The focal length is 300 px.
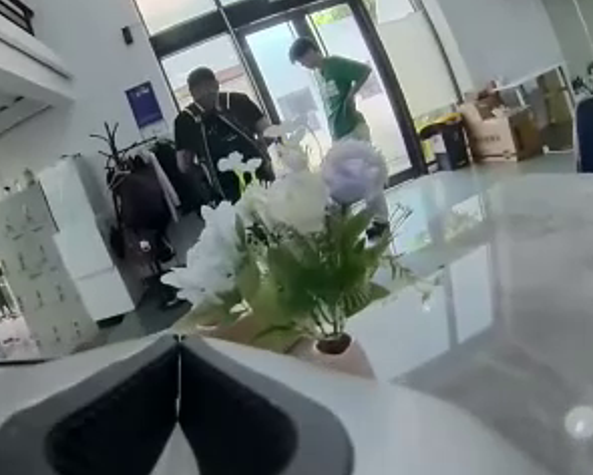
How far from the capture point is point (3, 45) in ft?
4.434

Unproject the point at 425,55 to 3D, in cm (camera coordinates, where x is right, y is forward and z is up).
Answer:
(196.5, 398.8, 240.4)

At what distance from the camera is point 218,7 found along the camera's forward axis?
3.007 meters

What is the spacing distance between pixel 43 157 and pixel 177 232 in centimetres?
187.3

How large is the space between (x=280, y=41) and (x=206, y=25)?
0.954 meters

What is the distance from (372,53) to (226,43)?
193.5cm

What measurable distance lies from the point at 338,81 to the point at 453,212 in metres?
1.518

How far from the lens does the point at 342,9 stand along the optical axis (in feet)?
11.557

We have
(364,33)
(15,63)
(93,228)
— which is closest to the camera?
(15,63)

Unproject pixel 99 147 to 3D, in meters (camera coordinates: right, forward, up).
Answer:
(-2.121, 2.754, 0.972)

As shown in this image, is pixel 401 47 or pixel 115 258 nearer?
pixel 115 258

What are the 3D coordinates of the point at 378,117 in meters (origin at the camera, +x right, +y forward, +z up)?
(1.140, 3.981, 1.507)

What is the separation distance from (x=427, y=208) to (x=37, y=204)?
3956 millimetres

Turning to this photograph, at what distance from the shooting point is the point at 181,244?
328.9 cm

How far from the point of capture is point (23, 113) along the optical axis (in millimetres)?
2293

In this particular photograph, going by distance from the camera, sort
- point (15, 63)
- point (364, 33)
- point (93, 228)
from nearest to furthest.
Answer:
point (15, 63), point (93, 228), point (364, 33)

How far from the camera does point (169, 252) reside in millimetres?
2632

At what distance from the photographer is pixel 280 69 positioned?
346.6 cm

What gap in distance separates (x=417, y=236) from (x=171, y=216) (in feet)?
7.094

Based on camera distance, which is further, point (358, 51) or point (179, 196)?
point (358, 51)

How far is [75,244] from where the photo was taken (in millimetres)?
2462

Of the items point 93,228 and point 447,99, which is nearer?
point 93,228

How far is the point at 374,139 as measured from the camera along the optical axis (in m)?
4.027
